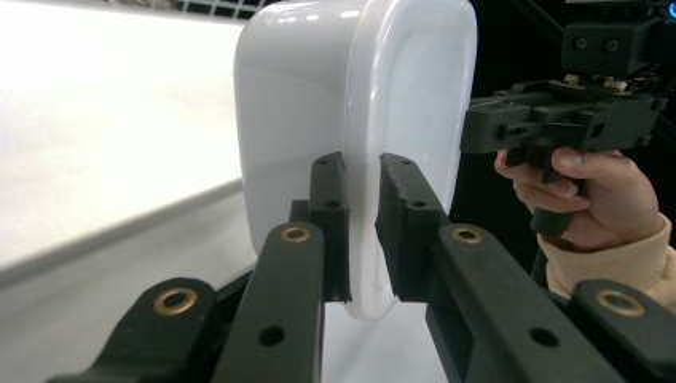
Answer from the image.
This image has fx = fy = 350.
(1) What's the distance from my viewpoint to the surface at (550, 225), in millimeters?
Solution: 250
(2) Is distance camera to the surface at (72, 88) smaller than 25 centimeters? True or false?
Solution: False
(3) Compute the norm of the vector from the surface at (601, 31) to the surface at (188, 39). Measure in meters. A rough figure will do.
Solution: 0.62
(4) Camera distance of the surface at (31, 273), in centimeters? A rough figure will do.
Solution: 27
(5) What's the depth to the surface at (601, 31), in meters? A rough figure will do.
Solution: 0.21
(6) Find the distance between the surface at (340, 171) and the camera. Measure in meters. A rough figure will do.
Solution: 0.10
